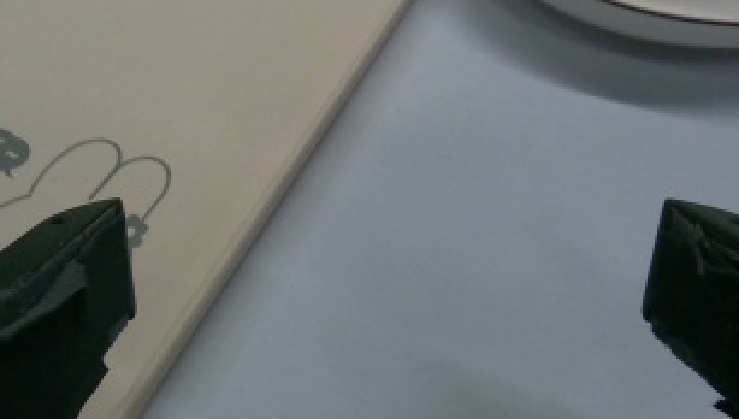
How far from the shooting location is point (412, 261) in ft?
0.524

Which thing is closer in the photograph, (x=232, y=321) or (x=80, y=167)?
(x=232, y=321)

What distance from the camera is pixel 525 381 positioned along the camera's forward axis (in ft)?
0.461

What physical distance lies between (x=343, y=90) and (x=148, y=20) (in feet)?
0.342

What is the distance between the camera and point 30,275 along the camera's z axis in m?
0.062

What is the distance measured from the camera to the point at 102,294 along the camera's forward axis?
0.076m

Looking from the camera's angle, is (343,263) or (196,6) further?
(196,6)

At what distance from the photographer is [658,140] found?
0.592 feet

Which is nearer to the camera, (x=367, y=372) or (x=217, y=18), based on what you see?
(x=367, y=372)

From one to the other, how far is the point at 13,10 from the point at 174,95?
112mm

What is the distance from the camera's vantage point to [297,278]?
0.158 meters

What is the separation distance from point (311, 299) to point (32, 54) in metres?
0.171

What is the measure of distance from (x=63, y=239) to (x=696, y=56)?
219 millimetres

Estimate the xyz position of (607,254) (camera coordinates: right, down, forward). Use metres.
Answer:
(0.070, 0.013, 0.159)

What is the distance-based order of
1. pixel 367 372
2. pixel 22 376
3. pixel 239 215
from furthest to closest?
pixel 239 215 → pixel 367 372 → pixel 22 376

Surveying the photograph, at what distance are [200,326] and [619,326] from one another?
11.7 centimetres

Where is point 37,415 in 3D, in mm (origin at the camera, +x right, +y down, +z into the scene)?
(-40, 25, 62)

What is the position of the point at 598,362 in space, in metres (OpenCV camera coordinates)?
(0.060, 0.040, 0.143)

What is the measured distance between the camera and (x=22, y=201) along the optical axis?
0.174m

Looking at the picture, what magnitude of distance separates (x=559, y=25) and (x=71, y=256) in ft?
0.665

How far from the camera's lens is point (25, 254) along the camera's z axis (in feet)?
0.217

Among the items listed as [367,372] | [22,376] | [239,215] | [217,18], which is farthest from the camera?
[217,18]

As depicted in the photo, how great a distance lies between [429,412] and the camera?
13.7cm
